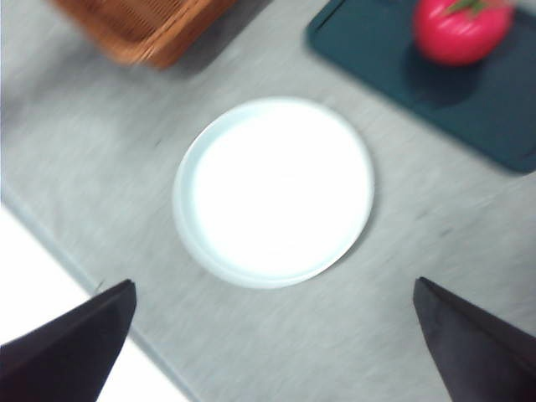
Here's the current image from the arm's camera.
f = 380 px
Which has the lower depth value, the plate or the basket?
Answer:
the plate
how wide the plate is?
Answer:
around 7.5 inches
